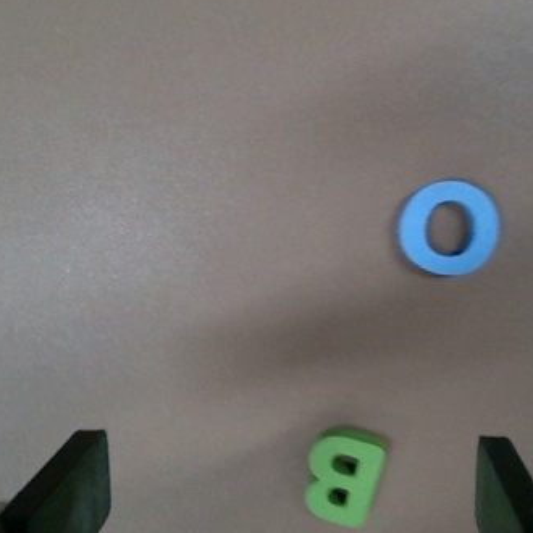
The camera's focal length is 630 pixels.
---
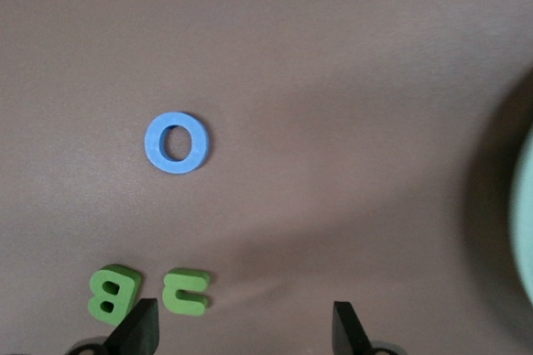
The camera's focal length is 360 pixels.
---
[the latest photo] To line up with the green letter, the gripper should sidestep left.
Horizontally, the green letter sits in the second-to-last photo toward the right.
